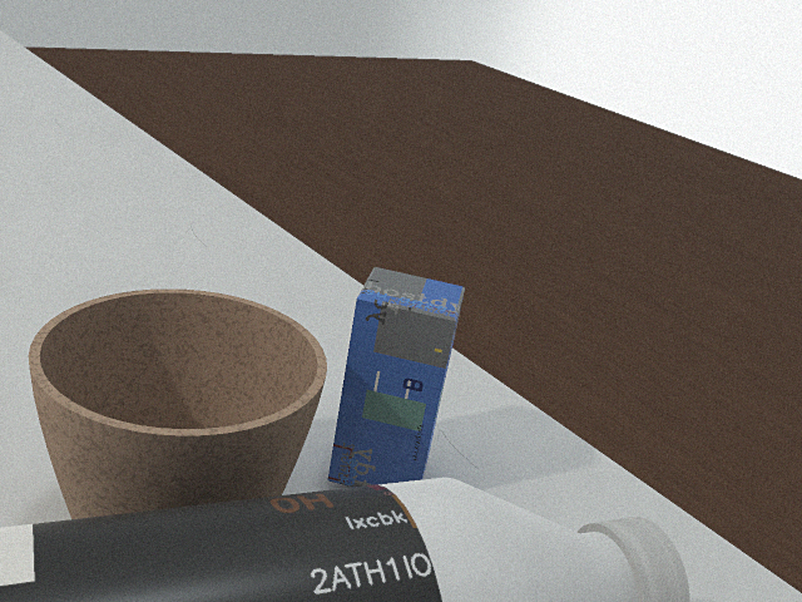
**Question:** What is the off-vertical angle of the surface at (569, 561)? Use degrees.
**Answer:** 56°.

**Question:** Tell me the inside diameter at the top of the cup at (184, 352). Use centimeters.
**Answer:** 7 centimeters.

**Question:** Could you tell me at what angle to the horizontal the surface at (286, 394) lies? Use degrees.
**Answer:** 79°.

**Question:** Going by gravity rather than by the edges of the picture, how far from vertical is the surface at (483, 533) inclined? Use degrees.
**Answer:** 79°.

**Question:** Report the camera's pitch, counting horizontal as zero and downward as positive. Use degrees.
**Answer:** 25°.

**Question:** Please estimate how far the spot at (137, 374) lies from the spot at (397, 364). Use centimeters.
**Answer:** 8 centimeters.

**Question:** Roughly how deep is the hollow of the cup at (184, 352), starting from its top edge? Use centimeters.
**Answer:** 5 centimeters.

